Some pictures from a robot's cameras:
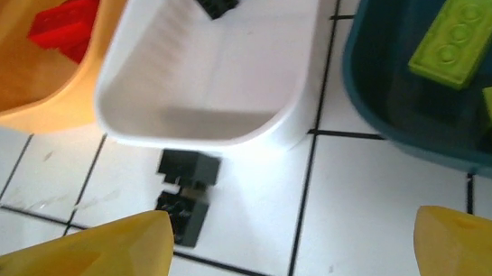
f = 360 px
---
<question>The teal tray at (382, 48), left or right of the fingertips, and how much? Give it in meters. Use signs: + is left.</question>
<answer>-0.065</answer>
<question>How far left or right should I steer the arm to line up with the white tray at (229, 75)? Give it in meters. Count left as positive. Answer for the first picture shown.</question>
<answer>+0.048</answer>
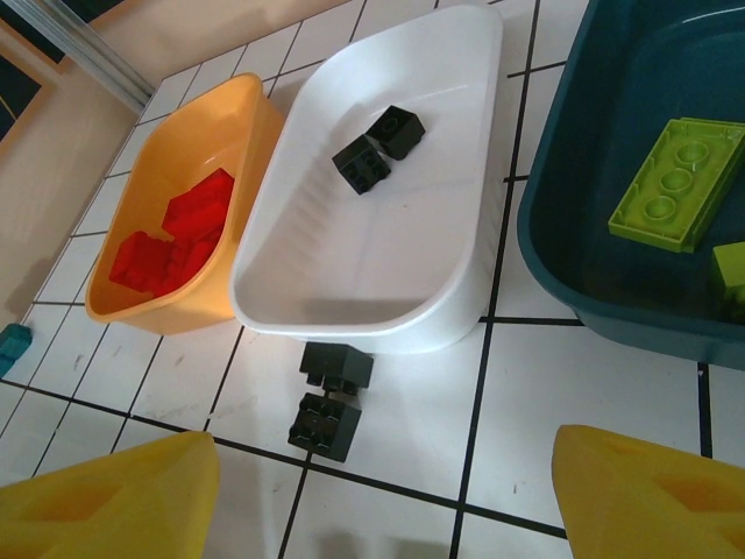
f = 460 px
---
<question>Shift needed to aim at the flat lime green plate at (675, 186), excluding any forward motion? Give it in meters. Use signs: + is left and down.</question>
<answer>[-0.139, -0.018]</answer>
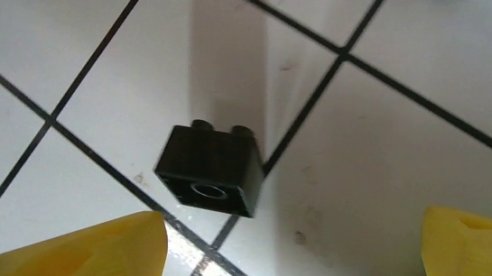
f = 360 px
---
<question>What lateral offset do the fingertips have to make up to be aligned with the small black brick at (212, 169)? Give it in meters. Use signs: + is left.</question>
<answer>+0.026</answer>
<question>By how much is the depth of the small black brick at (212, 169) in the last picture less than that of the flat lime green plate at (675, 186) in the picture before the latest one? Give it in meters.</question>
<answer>0.094</answer>
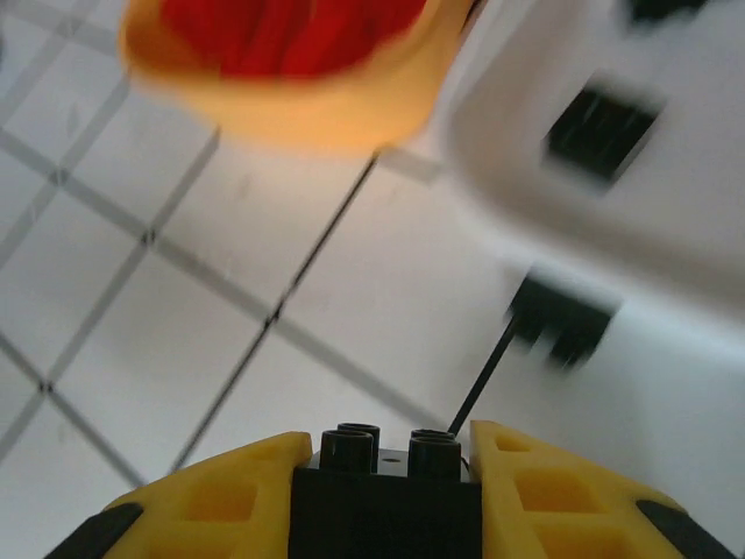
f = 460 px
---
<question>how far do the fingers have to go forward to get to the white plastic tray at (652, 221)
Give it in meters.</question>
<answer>0.108</answer>
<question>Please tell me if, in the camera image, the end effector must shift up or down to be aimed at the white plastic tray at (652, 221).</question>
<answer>up</answer>
